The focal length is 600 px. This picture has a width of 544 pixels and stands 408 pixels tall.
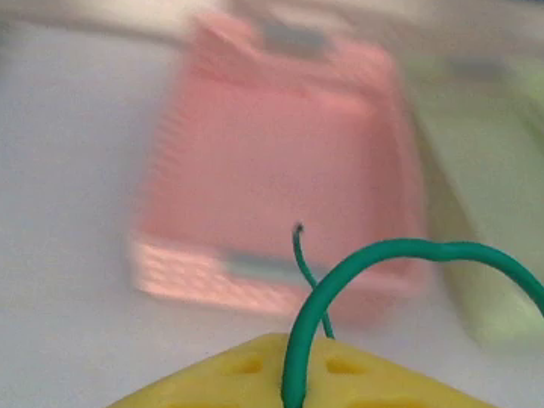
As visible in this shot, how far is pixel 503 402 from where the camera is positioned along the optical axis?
1.528 feet

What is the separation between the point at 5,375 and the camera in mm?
413

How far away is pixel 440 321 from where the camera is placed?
503mm

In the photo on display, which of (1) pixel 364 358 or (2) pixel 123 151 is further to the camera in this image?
(2) pixel 123 151

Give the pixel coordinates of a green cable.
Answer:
(469, 254)

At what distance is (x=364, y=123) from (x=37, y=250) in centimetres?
35.1

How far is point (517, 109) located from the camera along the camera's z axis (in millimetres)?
676

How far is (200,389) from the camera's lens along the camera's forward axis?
0.077 m

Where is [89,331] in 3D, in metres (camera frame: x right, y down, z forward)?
(-0.132, 0.092, 0.444)

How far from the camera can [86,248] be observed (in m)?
0.485

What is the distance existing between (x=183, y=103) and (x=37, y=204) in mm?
154

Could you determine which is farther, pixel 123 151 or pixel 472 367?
pixel 123 151

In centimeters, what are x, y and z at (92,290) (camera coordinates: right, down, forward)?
(-13.6, 6.5, 46.3)

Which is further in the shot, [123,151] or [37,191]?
[123,151]

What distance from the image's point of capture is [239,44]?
601 millimetres

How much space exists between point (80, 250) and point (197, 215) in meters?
0.099

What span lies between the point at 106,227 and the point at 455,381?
1.001ft

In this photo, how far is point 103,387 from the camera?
420mm
